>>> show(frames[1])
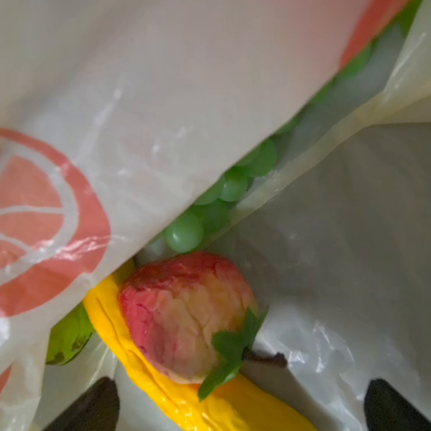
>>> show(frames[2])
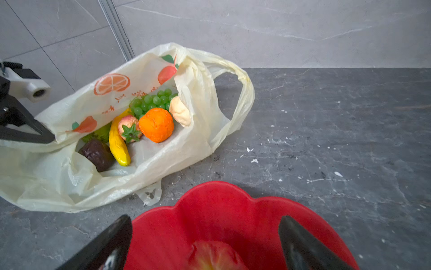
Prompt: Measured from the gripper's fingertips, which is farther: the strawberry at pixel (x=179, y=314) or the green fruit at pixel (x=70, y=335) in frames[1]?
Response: green fruit

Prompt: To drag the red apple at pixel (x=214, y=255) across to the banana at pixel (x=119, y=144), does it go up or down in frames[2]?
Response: up

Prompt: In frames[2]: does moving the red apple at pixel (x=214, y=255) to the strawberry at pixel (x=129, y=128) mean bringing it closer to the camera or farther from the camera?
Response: farther

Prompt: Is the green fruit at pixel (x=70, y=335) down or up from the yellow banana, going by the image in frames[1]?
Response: up

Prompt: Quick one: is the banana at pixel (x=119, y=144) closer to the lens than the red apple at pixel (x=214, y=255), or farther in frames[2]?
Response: farther

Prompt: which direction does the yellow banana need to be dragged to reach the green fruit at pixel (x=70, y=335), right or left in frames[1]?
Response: left

